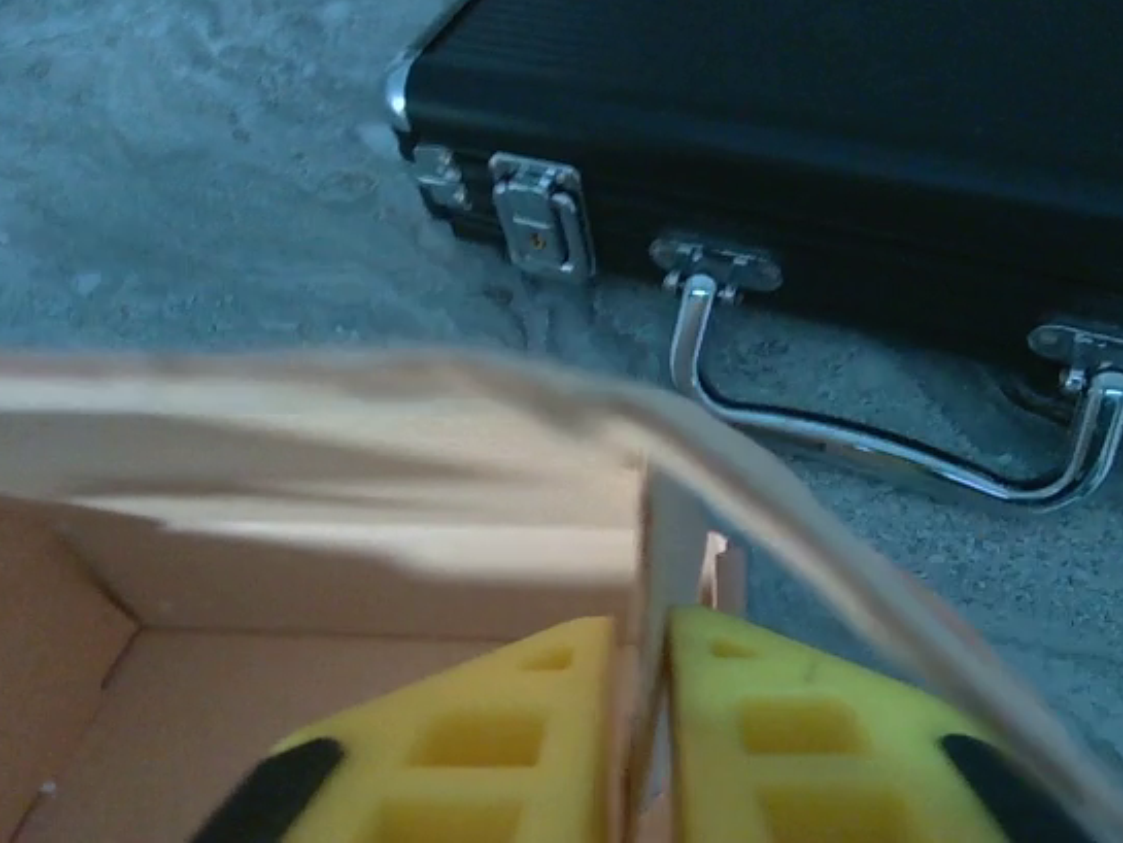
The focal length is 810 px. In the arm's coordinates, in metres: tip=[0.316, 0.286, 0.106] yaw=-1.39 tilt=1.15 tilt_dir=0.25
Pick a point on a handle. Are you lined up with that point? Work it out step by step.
Handle: at (1107, 394)
Going straight down, the gripper lands at: (704, 805)
Error right in the image: about 0.094 m
Error up in the image: about 0.069 m
Image right, in the arm's axes = (cos(yaw), sin(yaw)) = (cos(-1.39), sin(-1.39)) = (0.180, -0.984)
Image up, in the arm's axes = (-sin(yaw), cos(yaw)) = (0.984, 0.180)
Move = error right * image right + error up * image up = 0.094 * (0.180, -0.984) + 0.069 * (0.984, 0.180) = (0.085, -0.080) m
Target = tip + move = (0.316, 0.286) + (0.085, -0.080) = (0.401, 0.206) m
Distance to move = sqrt(0.085^2 + (-0.080)^2) = 0.117 m
Lined up (within 0.02 m)? 0.117 >= 0.02, so no
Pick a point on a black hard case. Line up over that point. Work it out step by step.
Black hard case: at (973, 85)
Going straight down, the gripper lands at: (704, 805)
Error right in the image: about 0.077 m
Error up in the image: about 0.132 m
Image right, in the arm's axes = (cos(yaw), sin(yaw)) = (cos(-1.39), sin(-1.39)) = (0.180, -0.984)
Image up, in the arm's axes = (-sin(yaw), cos(yaw)) = (0.984, 0.180)
Move = error right * image right + error up * image up = 0.077 * (0.180, -0.984) + 0.132 * (0.984, 0.180) = (0.144, -0.052) m
Target = tip + move = (0.316, 0.286) + (0.144, -0.052) = (0.460, 0.234) m
Distance to move = sqrt(0.144^2 + (-0.052)^2) = 0.153 m
Lined up already (within 0.02 m)? 0.153 >= 0.02, so no
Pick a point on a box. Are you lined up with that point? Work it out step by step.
Box: at (223, 553)
Going straight down, the gripper lands at: (704, 805)
Error right in the image: about -0.091 m
Error up in the image: about 0.041 m
Image right, in the arm's axes = (cos(yaw), sin(yaw)) = (cos(-1.39), sin(-1.39)) = (0.180, -0.984)
Image up, in the arm's axes = (-sin(yaw), cos(yaw)) = (0.984, 0.180)
Move = error right * image right + error up * image up = -0.091 * (0.180, -0.984) + 0.041 * (0.984, 0.180) = (0.024, 0.097) m
Target = tip + move = (0.316, 0.286) + (0.024, 0.097) = (0.340, 0.383) m
Distance to move = sqrt(0.024^2 + 0.097^2) = 0.100 m
Lined up (within 0.02 m)? 0.100 >= 0.02, so no
